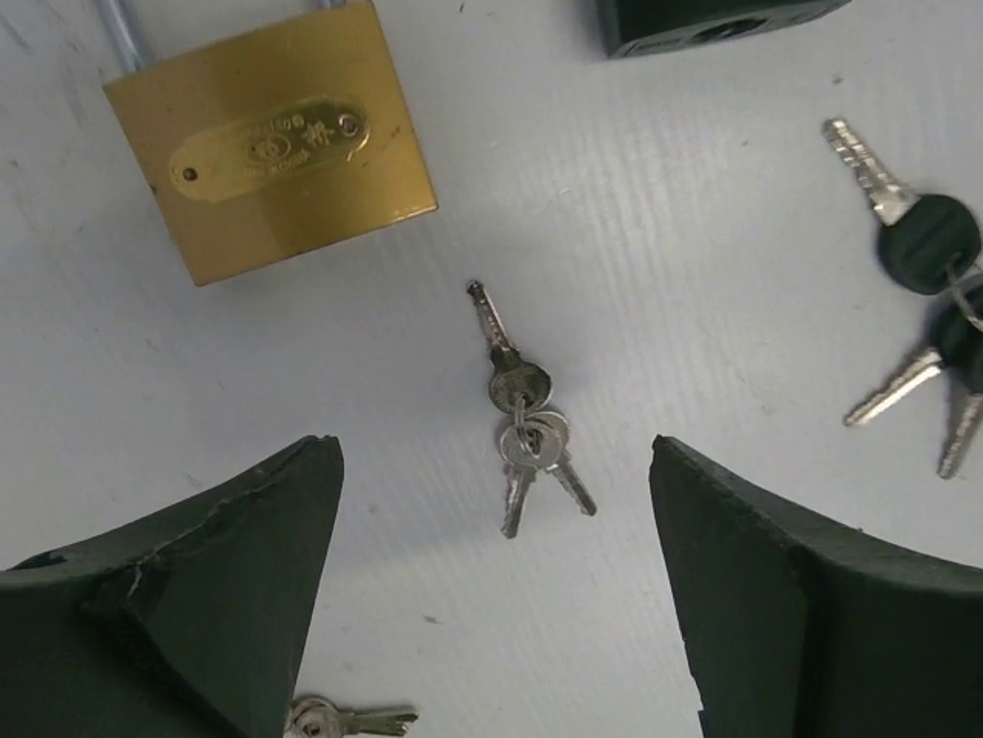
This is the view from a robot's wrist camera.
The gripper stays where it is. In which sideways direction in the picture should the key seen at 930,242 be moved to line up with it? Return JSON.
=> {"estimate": "left"}
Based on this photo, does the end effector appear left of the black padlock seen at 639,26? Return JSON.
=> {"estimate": true}
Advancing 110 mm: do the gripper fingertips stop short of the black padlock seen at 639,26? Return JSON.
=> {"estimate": false}
